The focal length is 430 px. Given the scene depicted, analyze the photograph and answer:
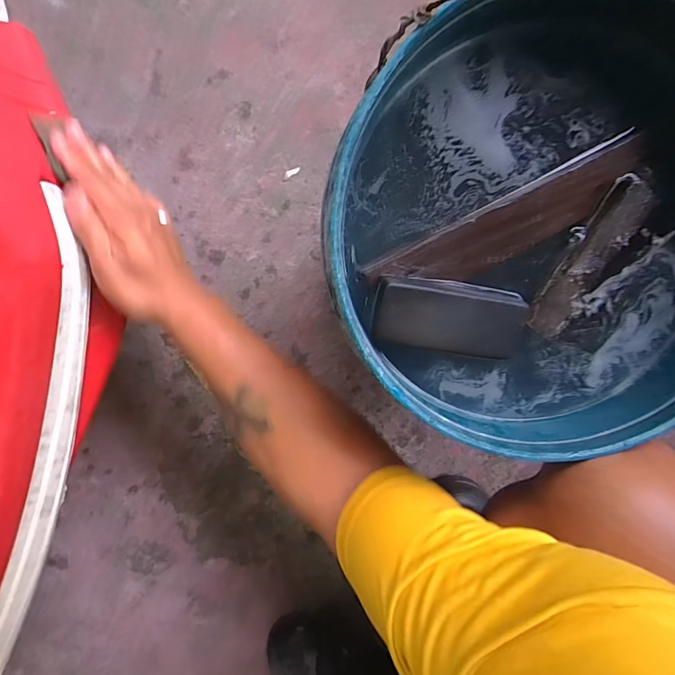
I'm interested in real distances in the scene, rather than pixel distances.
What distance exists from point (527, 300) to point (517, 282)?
1.7cm

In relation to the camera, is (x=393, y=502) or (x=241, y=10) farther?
(x=241, y=10)

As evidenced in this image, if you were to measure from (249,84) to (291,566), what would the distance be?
2.230ft

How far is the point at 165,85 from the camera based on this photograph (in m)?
0.535

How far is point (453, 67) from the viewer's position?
0.302 metres

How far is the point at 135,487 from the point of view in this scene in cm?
61.2

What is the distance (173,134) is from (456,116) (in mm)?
392

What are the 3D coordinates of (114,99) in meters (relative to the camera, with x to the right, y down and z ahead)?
(-0.277, -0.297, 0.531)

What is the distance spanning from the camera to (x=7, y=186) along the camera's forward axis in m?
0.292

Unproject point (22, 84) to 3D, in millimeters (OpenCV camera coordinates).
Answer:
(-249, -200, 337)

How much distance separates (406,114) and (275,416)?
25.5 centimetres

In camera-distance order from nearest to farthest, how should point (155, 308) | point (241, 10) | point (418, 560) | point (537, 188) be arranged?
point (418, 560) < point (537, 188) < point (155, 308) < point (241, 10)

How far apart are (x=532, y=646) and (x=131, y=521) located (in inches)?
23.13

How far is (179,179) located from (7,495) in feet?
1.296

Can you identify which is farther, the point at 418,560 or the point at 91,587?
the point at 91,587

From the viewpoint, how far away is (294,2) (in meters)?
0.534

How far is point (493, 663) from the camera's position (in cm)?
20.6

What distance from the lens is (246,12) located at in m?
0.531

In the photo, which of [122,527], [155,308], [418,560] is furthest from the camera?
[122,527]

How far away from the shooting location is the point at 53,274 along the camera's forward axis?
333mm

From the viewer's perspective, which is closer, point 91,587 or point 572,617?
point 572,617

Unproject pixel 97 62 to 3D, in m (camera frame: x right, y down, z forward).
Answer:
(-0.295, -0.338, 0.525)

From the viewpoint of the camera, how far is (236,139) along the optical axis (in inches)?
21.67
